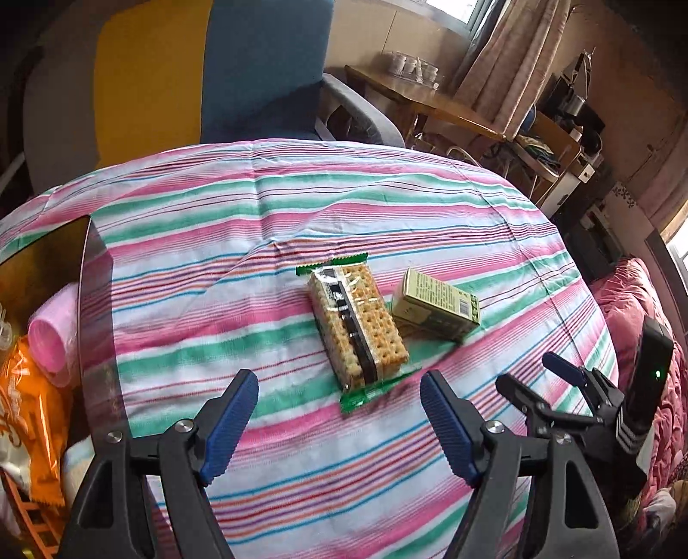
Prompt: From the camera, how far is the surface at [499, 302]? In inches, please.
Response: Its depth is about 10.0 inches.

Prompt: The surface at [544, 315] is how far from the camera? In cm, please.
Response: It's 26.8 centimeters away.

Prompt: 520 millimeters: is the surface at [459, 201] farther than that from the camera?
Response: Nope

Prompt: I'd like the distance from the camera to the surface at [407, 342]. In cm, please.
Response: The camera is 20.3 centimeters from the surface at [407, 342].

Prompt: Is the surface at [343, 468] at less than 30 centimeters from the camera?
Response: Yep

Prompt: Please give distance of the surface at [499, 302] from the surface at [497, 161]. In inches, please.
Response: Roughly 57.9 inches in a straight line.

